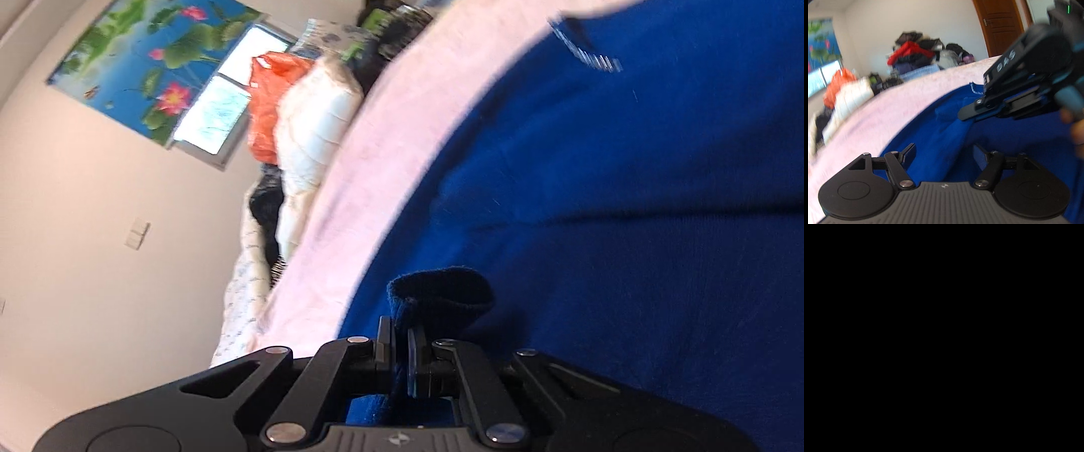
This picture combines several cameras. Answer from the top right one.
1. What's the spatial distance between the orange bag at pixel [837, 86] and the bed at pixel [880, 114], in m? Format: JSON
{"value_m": 0.759}
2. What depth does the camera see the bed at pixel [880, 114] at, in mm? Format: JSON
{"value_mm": 456}
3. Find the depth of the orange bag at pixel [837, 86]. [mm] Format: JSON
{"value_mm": 776}
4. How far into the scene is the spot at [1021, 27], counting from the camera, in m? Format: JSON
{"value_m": 1.587}
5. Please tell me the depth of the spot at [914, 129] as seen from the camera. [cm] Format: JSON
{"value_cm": 26.3}
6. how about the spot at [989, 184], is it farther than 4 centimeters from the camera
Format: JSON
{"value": true}
